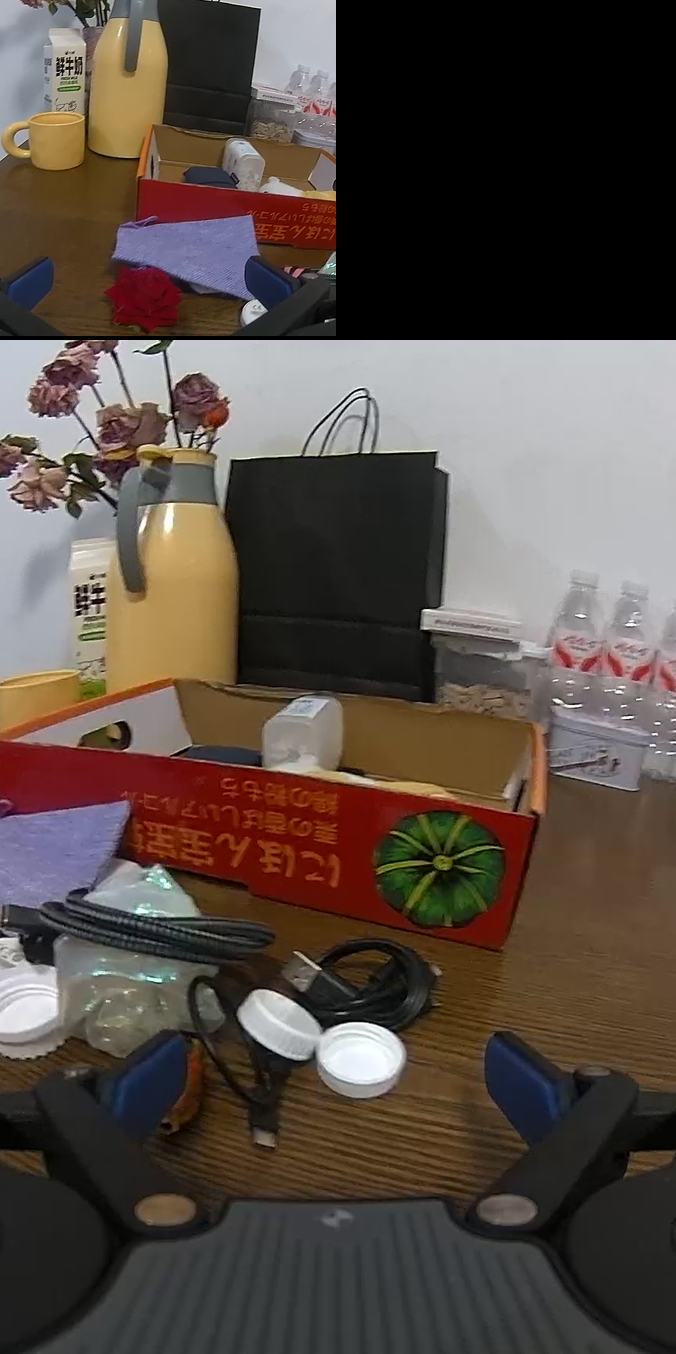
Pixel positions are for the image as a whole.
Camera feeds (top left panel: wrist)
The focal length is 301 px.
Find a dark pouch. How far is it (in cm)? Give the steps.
Position in the image: (210, 175)
Edges: (183, 173), (237, 179)
Size in the image = sqrt((237 - 183)^2 + (179 - 173)^2) = 54 px
Real size ≈ 8.2 cm
Depth = focal length * real size / size in the image = 301 * 8.2 / 54 = 45.7 cm
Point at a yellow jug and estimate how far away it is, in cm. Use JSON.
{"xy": [127, 77], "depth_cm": 47.2}
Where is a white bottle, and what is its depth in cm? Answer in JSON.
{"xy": [242, 161], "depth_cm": 42.6}
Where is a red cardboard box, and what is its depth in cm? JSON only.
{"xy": [260, 222], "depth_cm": 30.9}
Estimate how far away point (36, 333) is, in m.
0.063
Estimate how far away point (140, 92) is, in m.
0.488
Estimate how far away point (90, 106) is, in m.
0.533
